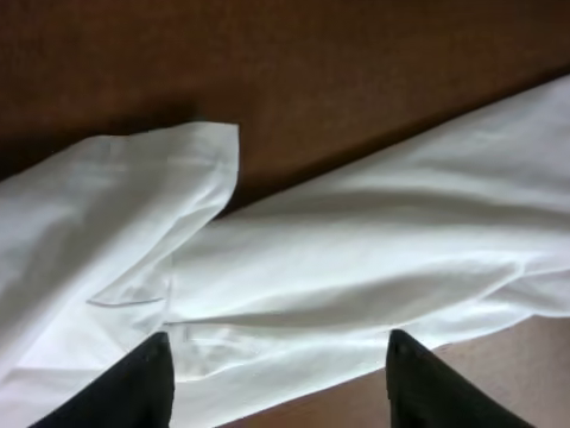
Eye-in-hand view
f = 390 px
How far off is the white garment at pixel (400,238) from whoever took this picture? (Unit: centimetres) Return JSON.
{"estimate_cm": 22.5}
is point (230,24) more distant from the lens than point (558,279)
Return JSON.
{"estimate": false}
Okay, point (170,29) versus point (527,108): which one's closer to the camera? Return JSON.
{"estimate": "point (170,29)"}
Is point (327,57) less than 40 cm out from the lens? Return JSON.
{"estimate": true}
Let me know the depth of point (29,176). (Unit: centimetres) Return JSON.
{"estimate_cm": 17.2}
Tell me how far into the scene point (49,73) sits, measured from the camera. (Unit: centimetres) Return JSON.
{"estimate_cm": 17.2}
Tell me how far it is between the white garment at pixel (400,238) and point (29,176). (Unit: centimetres) Return JSON.
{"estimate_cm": 19.3}
